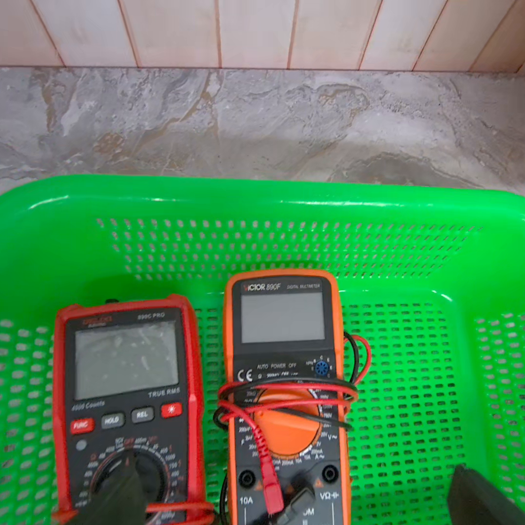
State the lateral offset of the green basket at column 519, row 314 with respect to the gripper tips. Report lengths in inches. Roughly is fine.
Right: 6 in
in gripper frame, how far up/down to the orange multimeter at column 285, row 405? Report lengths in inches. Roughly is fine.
Down: 2 in
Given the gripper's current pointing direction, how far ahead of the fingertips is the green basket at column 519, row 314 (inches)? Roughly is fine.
6 in
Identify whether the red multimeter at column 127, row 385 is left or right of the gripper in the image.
Left
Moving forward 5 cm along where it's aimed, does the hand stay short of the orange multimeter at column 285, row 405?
Yes
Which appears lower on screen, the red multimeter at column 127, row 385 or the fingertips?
The fingertips
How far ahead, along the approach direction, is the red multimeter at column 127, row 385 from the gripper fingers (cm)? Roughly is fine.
8 cm
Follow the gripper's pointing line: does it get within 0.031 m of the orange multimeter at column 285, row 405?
No
